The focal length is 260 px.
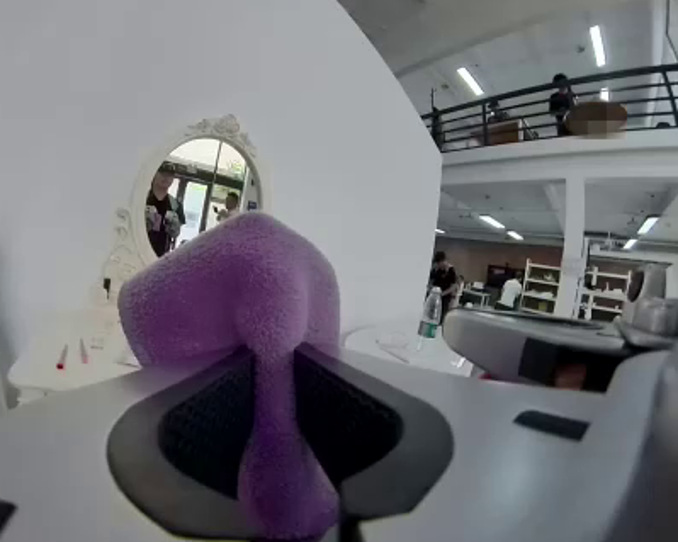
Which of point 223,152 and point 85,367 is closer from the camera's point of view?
point 85,367

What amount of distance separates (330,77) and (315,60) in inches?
4.69

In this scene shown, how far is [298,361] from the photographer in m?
0.100

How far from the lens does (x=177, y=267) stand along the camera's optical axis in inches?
3.57

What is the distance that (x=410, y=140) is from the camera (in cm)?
162.8

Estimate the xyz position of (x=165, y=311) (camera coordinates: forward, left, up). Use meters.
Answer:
(0.089, 0.068, -0.019)

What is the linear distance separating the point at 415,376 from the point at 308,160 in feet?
3.772

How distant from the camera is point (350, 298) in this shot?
1.461 m

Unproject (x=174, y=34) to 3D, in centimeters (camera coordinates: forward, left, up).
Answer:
(55.6, 55.7, 85.8)

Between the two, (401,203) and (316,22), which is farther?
(401,203)

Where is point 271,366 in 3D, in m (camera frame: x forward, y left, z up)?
(0.099, 0.026, -0.039)

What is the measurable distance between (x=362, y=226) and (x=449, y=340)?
1273 mm

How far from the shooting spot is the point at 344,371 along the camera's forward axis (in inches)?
3.38

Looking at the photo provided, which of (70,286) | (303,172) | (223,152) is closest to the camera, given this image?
(70,286)

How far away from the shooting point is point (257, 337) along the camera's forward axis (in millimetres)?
97

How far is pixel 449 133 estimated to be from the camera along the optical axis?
12.464 feet

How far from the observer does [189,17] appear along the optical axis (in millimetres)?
568

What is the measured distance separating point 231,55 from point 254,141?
382mm

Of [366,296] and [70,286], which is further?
[366,296]

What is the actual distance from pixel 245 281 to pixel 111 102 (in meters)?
0.955

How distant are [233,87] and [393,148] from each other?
104.7 cm

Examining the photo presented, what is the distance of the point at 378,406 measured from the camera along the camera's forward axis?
0.070m

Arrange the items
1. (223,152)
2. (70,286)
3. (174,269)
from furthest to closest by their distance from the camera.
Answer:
(223,152) → (70,286) → (174,269)
